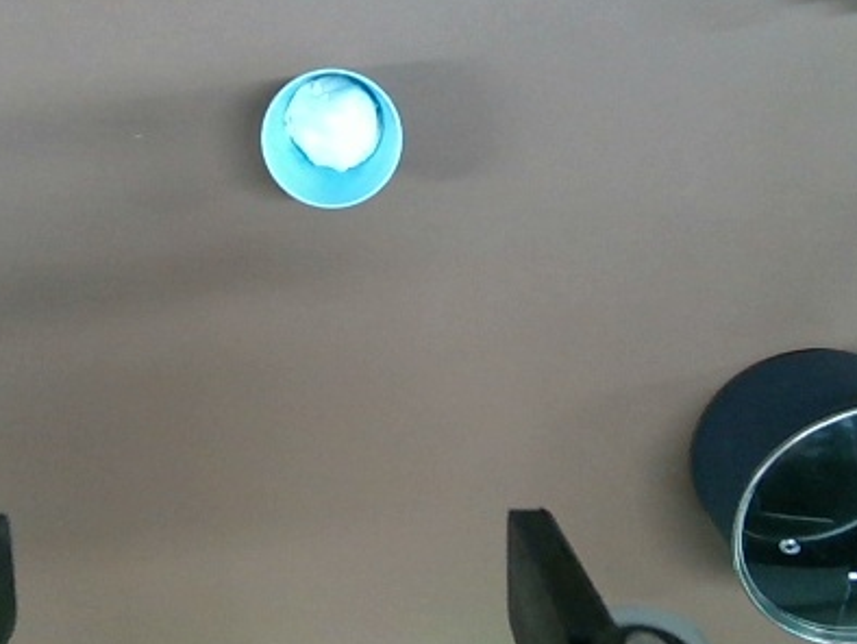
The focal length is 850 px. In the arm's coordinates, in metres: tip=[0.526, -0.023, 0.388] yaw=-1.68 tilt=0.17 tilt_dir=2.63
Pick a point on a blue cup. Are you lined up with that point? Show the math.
Blue cup: at (329, 190)
Going straight down, the gripper lands at: (335, 151)
Offset right in the picture ≈ -0.003 m
Offset up in the picture ≈ -0.021 m
Picture right, in the arm's axes = (cos(yaw), sin(yaw)) = (cos(-1.68), sin(-1.68)) = (-0.109, -0.994)
Picture up, in the arm's axes = (-sin(yaw), cos(yaw)) = (0.994, -0.109)
Move = offset right × picture right + offset up × picture up = -0.003 × (-0.109, -0.994) + (-0.021) × (0.994, -0.109) = (-0.021, 0.005) m
Goal = tip + move = (0.526, -0.023) + (-0.021, 0.005) = (0.505, -0.018) m
Length of the move = √((-0.021)² + 0.005²) = 0.022 m
Lined up (within 0.02 m)? 0.022 ≥ 0.02, so no
